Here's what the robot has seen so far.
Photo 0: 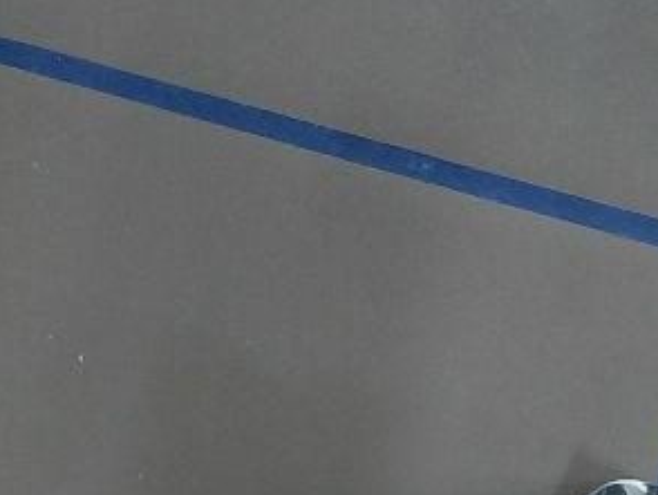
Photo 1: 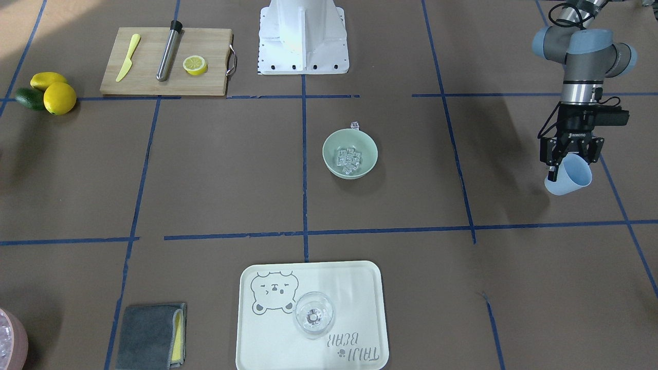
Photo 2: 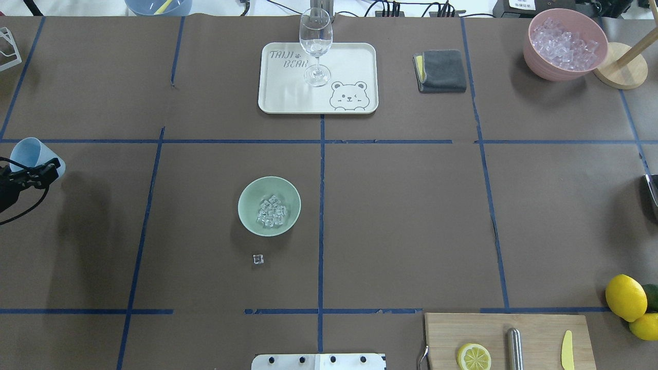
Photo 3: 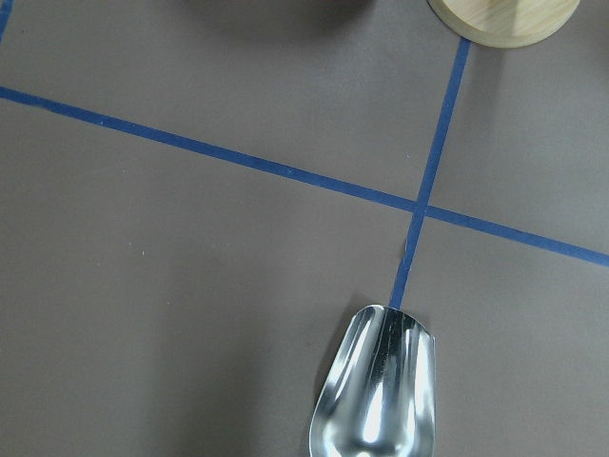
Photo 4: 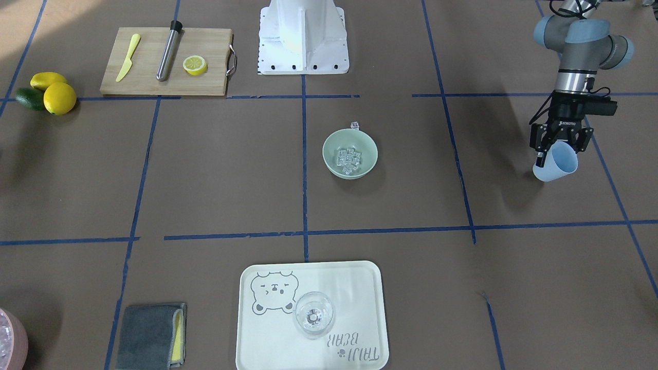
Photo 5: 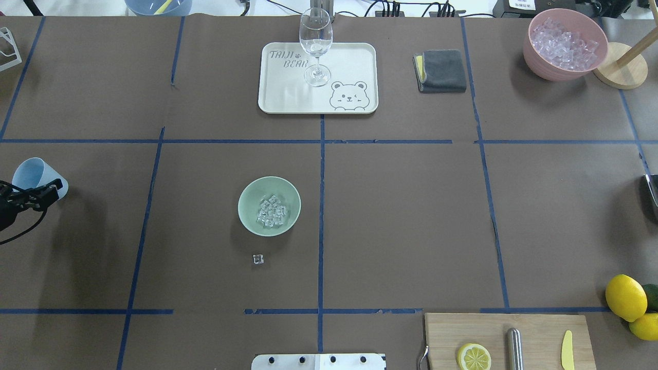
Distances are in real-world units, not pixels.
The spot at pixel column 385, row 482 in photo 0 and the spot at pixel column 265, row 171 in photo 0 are 0.123 m apart.
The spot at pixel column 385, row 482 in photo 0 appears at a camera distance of 0.374 m.
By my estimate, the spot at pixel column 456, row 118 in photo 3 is 0.390 m from the camera.
